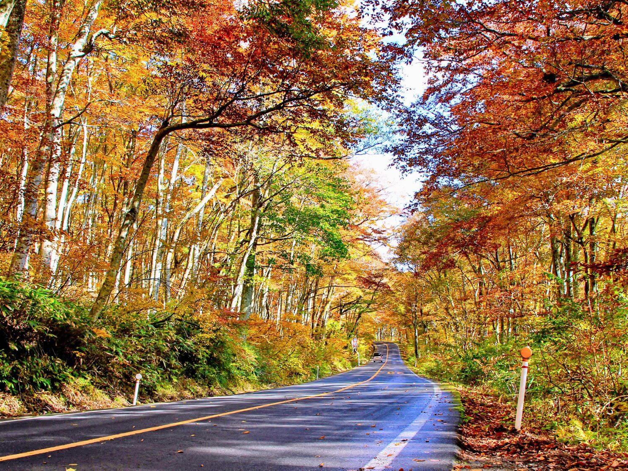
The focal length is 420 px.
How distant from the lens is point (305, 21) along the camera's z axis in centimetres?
737

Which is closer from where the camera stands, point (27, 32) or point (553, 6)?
point (553, 6)

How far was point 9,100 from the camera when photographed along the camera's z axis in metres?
12.9

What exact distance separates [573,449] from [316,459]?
9.99 ft

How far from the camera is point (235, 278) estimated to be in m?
16.3

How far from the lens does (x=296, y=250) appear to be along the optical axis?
71.1 feet

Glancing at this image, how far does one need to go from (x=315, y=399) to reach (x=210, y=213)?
10888 mm

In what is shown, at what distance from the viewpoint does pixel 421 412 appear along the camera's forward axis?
764 cm

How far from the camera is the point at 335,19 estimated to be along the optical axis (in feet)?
29.9

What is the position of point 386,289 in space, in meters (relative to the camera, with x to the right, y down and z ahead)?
(4.85, 3.63, 28.55)

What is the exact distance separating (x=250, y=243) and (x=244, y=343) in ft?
12.5

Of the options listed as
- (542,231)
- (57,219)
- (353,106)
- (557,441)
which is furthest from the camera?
(542,231)

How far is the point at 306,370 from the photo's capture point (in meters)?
23.0

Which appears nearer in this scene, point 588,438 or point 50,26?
point 588,438

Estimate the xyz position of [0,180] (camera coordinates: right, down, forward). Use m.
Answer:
(-4.58, -0.80, 6.22)

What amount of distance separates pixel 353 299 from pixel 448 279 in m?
16.3

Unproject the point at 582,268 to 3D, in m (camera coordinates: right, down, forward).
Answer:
(4.45, 0.56, 7.04)

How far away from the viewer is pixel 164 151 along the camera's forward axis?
14.2 meters

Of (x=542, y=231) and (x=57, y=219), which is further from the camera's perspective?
(x=542, y=231)

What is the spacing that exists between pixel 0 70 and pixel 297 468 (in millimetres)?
7681

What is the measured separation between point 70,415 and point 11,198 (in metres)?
3.17

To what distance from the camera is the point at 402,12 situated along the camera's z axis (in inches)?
260

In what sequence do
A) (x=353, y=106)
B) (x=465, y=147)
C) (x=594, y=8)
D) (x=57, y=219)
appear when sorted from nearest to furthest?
(x=594, y=8) → (x=465, y=147) → (x=57, y=219) → (x=353, y=106)
